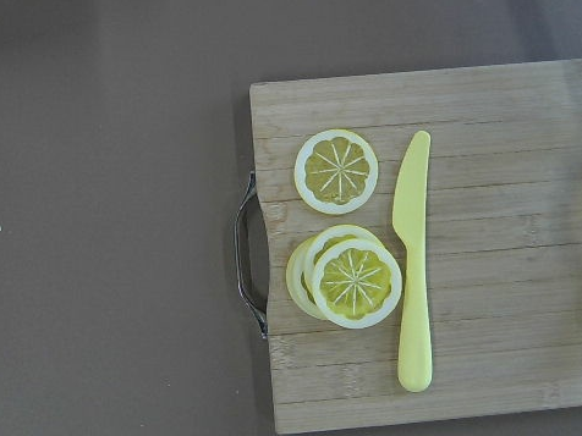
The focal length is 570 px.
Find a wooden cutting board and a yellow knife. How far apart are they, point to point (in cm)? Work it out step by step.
Wooden cutting board: pixel (526, 197), depth ~ 39.7 cm
Yellow knife: pixel (415, 356), depth ~ 37.4 cm
Difference across the image ~ 13.2 cm
Depth difference = 39.7 - 37.4 = 2.3 cm
Straight-line distance = sqrt(difference across the image**2 + depth difference**2) = sqrt(13.2**2 + 2.3**2) = 13.4 cm
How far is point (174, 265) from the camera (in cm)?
39.9
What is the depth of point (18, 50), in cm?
41.5
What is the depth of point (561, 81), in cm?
40.8
